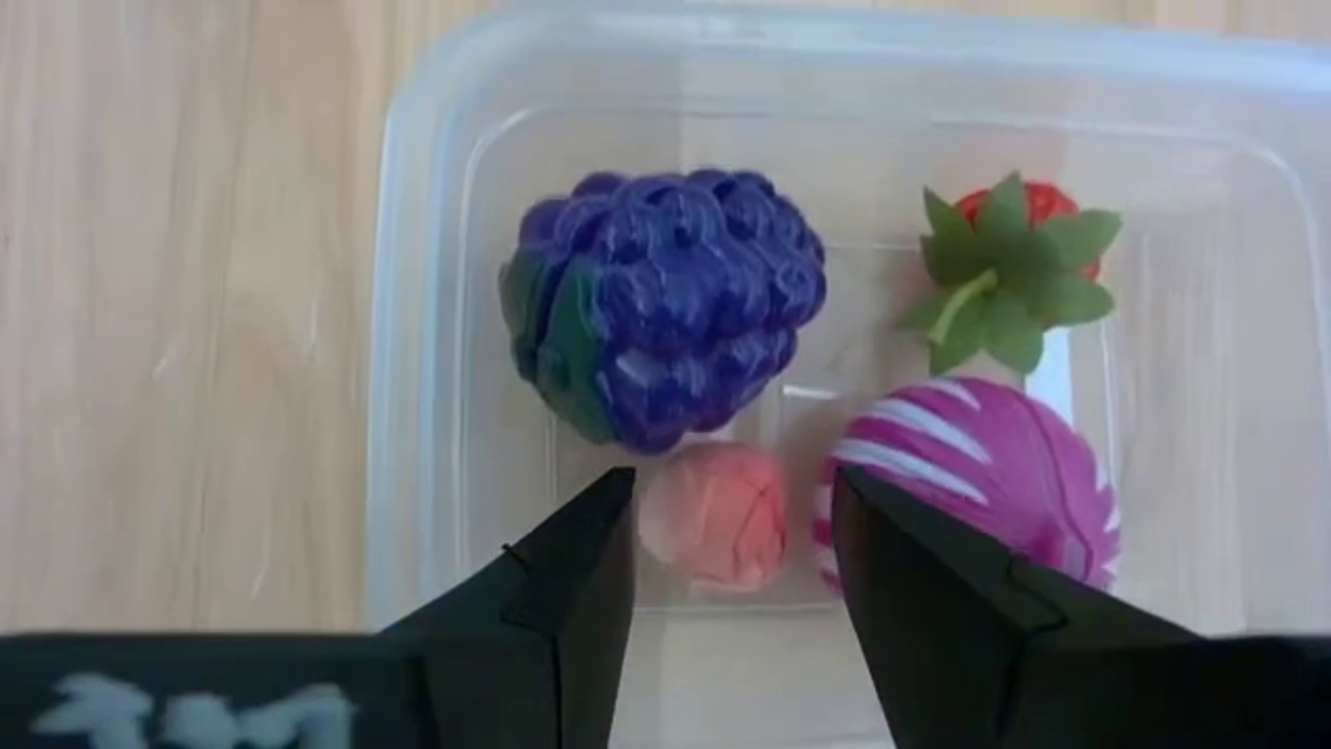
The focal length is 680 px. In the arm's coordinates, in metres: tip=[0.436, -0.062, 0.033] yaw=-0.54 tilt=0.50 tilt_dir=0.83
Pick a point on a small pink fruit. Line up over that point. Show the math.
Small pink fruit: at (714, 517)
Where the gripper would land: (720, 490)
Gap right in the image ~ -0.001 m
Gap up in the image ~ -0.005 m
Image right, in the arm's axes = (cos(yaw), sin(yaw)) = (cos(-0.54), sin(-0.54)) = (0.858, -0.514)
Image up, in the arm's axes = (-sin(yaw), cos(yaw)) = (0.514, 0.858)
Move = gap right * image right + gap up * image up = -0.001 * (0.858, -0.514) + (-0.005) * (0.514, 0.858) = (-0.003, -0.004) m
Goal = tip + move = (0.436, -0.062) + (-0.003, -0.004) = (0.433, -0.066) m
Distance to move = sqrt((-0.003)**2 + (-0.004)**2) = 0.005 m
Lined up before the move (within 0.02 m)? 0.005 < 0.02, so yes
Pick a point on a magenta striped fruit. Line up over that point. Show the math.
Magenta striped fruit: at (970, 489)
Where the gripper would land: (720, 490)
Gap right in the image ~ 0.039 m
Gap up in the image ~ 0.000 m
Image right, in the arm's axes = (cos(yaw), sin(yaw)) = (cos(-0.54), sin(-0.54)) = (0.858, -0.514)
Image up, in the arm's axes = (-sin(yaw), cos(yaw)) = (0.514, 0.858)
Move = gap right * image right + gap up * image up = 0.039 * (0.858, -0.514) + 0.000 * (0.514, 0.858) = (0.033, -0.020) m
Goal = tip + move = (0.436, -0.062) + (0.033, -0.020) = (0.469, -0.082) m
Distance to move = sqrt(0.033**2 + (-0.020)**2) = 0.039 m
Lined up before the move (within 0.02 m)? 0.039 >= 0.02, so no
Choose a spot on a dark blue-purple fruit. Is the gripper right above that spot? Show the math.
Dark blue-purple fruit: at (658, 304)
Where the gripper would land: (720, 490)
Gap right in the image ~ -0.013 m
Gap up in the image ~ 0.028 m
Image right, in the arm's axes = (cos(yaw), sin(yaw)) = (cos(-0.54), sin(-0.54)) = (0.858, -0.514)
Image up, in the arm's axes = (-sin(yaw), cos(yaw)) = (0.514, 0.858)
Move = gap right * image right + gap up * image up = -0.013 * (0.858, -0.514) + 0.028 * (0.514, 0.858) = (0.003, 0.031) m
Goal = tip + move = (0.436, -0.062) + (0.003, 0.031) = (0.439, -0.031) m
Distance to move = sqrt(0.003**2 + 0.031**2) = 0.031 m
Lined up (within 0.02 m)? 0.031 >= 0.02, so no
